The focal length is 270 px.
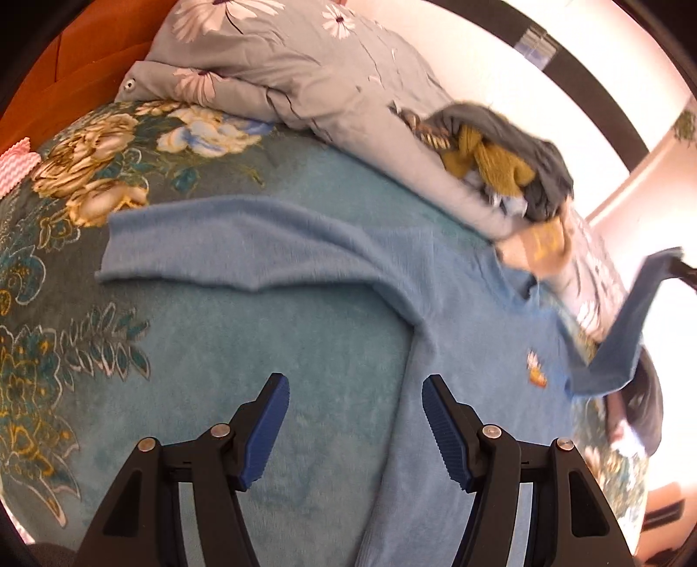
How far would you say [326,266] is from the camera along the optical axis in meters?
0.224

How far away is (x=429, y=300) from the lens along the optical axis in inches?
10.77

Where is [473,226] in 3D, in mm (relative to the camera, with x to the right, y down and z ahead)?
(187, -122, 371)

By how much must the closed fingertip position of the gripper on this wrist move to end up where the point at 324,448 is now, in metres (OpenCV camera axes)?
(-0.019, 0.065, 0.037)

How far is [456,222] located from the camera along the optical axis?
1.250 feet

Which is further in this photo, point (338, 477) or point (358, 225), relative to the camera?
point (358, 225)

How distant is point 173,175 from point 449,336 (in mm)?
361

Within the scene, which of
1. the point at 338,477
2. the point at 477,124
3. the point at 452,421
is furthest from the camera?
the point at 477,124

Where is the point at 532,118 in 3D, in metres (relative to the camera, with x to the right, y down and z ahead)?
(1.033, -1.069, 0.982)

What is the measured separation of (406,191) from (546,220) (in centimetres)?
30.3

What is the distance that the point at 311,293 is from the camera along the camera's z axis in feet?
0.743

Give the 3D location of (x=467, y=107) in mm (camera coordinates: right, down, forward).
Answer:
(174, -298, 294)

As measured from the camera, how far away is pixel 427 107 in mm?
657

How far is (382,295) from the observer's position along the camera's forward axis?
245 mm

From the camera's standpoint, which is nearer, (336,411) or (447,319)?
(336,411)

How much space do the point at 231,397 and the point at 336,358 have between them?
86 millimetres

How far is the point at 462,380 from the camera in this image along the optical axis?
9.10 inches

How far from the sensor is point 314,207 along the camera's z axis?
28.2cm

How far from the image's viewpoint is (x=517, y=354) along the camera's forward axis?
285 millimetres

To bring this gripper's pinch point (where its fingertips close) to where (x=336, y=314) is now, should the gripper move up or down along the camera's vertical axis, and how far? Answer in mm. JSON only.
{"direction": "up", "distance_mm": 27}

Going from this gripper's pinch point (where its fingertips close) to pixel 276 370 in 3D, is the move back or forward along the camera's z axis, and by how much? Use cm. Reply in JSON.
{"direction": "forward", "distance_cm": 5.4}

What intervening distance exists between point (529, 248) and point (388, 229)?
259 mm

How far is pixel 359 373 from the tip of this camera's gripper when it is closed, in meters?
0.079

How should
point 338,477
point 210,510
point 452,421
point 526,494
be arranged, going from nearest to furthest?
1. point 210,510
2. point 452,421
3. point 338,477
4. point 526,494

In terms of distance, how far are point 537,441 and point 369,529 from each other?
227 mm

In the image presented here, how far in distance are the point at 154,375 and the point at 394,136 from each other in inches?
15.78

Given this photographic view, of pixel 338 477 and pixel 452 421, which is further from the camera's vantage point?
pixel 338 477
